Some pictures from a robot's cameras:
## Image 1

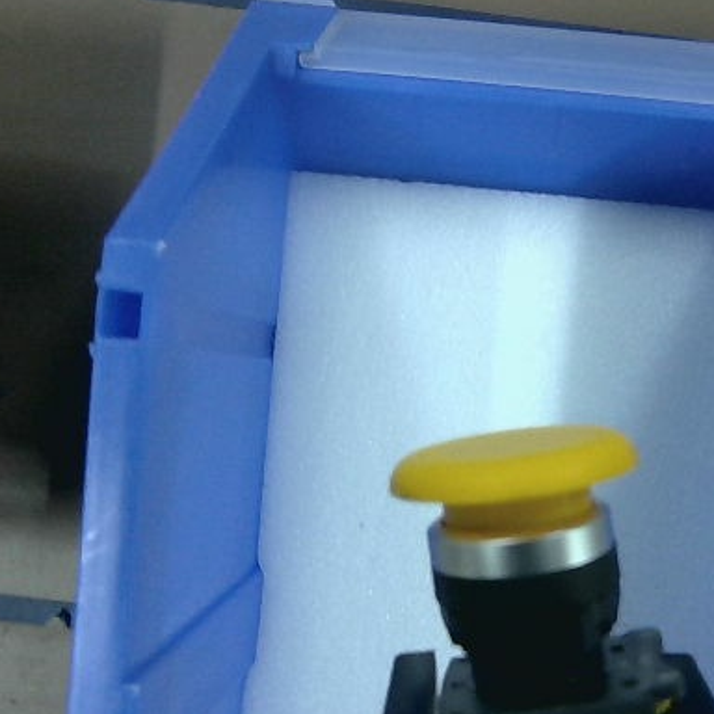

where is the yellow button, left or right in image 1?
Right.

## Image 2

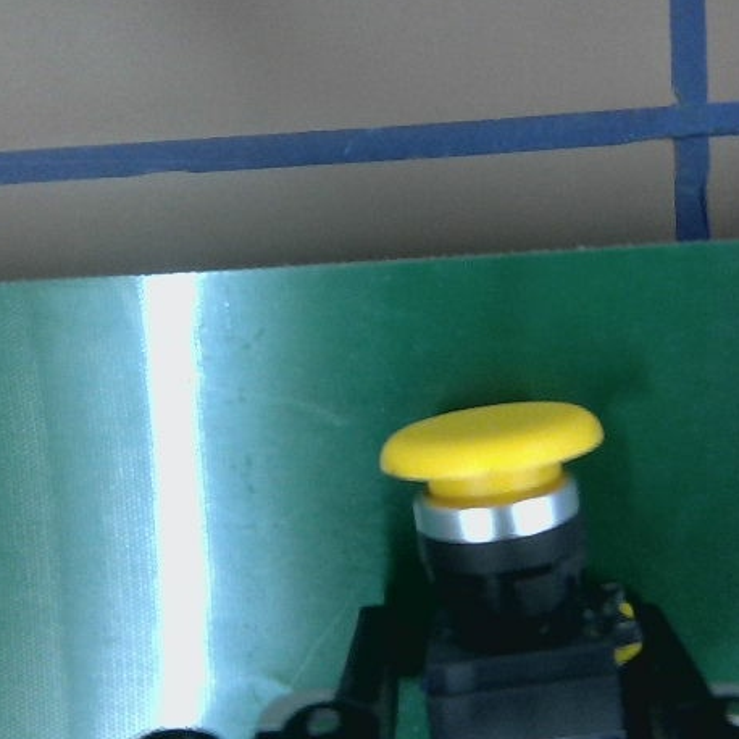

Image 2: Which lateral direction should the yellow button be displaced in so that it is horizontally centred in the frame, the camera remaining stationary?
Left.

